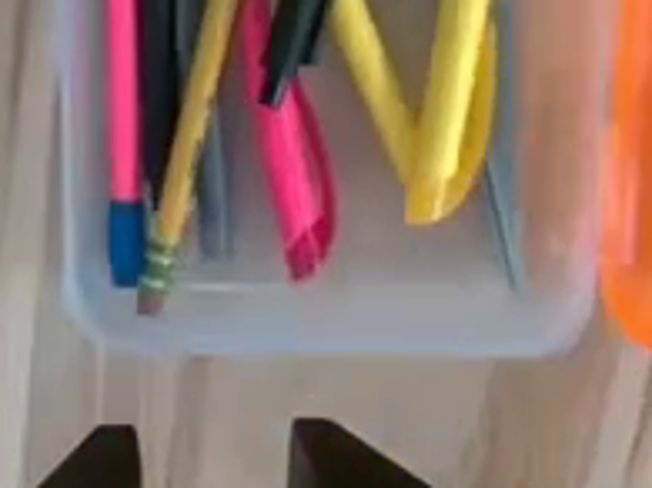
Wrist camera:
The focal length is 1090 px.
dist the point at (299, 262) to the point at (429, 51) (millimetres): 66
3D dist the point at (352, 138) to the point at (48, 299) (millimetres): 98
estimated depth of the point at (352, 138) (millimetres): 307
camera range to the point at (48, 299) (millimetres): 310
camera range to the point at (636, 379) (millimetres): 334
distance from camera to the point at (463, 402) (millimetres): 330
